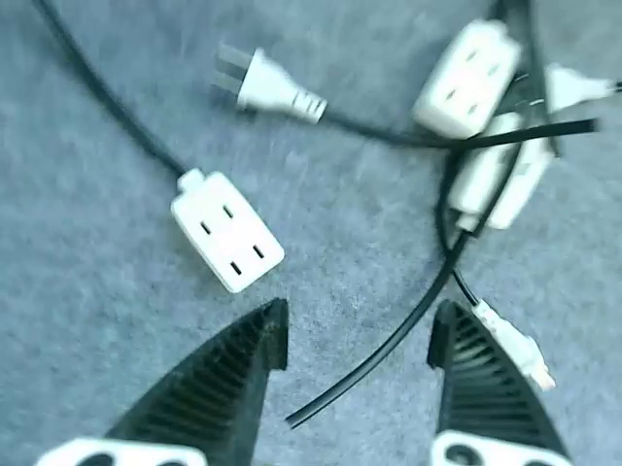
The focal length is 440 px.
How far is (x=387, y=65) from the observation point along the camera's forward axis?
0.705ft

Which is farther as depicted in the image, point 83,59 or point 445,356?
point 83,59

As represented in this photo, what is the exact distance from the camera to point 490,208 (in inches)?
8.02

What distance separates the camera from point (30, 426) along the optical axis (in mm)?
204

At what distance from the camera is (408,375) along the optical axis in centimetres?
22.7

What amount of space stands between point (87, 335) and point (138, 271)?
38mm

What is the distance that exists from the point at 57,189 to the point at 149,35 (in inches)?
3.24

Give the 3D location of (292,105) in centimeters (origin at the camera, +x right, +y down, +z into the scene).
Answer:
(-1.3, -6.0, 20.6)

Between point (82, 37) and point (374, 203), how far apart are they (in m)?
0.157

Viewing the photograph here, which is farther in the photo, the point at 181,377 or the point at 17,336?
the point at 17,336

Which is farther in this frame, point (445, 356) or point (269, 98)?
point (269, 98)

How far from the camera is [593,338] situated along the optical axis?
237 mm

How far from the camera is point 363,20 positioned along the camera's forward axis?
21.3cm

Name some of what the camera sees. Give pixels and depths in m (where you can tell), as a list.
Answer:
- white outlet socket (228, 231): 0.191 m
- small plug (510, 345)
- loose white plug (268, 89): 0.200 m

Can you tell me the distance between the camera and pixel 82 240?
8.02 inches

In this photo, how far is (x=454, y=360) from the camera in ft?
0.331

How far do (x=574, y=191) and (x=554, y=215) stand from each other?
0.017 m

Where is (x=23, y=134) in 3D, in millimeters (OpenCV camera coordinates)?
(-136, -45, 201)
